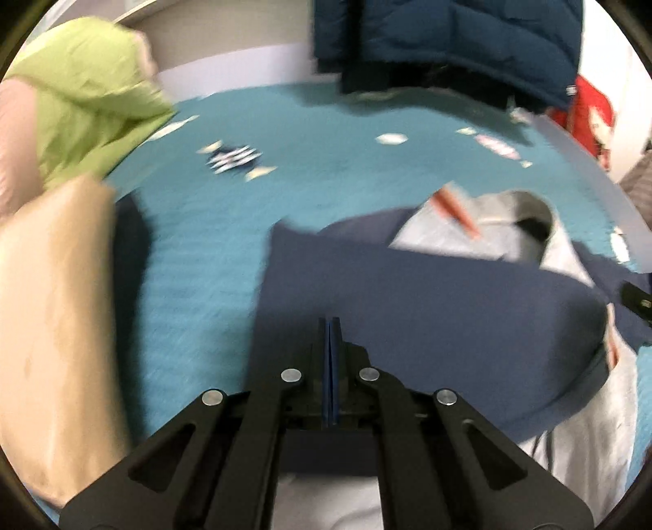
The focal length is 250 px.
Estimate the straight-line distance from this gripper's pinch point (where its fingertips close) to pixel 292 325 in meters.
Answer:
0.05

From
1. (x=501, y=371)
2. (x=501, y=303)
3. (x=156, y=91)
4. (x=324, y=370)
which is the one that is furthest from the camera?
(x=156, y=91)

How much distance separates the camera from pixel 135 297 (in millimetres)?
193

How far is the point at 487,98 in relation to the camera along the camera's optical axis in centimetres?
42.6

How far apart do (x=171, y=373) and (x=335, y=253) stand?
0.17m

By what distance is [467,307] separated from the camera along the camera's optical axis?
0.17 m

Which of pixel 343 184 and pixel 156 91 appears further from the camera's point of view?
pixel 156 91

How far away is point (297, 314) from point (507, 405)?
17.4cm

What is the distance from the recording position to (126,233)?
18.4 cm

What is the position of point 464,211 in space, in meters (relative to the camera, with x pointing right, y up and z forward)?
(0.133, 0.049, 0.214)

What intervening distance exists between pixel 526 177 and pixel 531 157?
0.14 meters

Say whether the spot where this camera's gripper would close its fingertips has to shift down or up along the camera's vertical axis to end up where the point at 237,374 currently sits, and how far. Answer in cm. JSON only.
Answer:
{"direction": "down", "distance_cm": 4.6}

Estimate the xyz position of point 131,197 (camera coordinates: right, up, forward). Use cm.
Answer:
(-20.9, 6.9, 20.2)

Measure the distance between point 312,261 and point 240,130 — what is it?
345 millimetres

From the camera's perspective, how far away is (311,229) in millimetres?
242

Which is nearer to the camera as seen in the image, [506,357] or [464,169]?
[506,357]

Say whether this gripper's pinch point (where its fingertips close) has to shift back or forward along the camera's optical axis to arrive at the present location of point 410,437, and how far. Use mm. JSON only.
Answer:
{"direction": "back", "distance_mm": 81}

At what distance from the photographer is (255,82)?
1.975 ft

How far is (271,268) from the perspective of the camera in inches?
8.02

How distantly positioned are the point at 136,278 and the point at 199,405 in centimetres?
20.9

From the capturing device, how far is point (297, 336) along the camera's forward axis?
0.17m

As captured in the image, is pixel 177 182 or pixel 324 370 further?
pixel 177 182

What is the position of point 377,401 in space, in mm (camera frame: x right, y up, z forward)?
(15, -43, 67)

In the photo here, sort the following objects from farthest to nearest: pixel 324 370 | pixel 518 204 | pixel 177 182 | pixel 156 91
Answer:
pixel 156 91 > pixel 177 182 > pixel 518 204 > pixel 324 370

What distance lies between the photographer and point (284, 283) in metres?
0.19

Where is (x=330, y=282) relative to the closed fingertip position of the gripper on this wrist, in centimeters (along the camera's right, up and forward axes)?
(0.3, 1.9, 6.0)

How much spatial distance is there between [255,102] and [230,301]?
20.74 inches
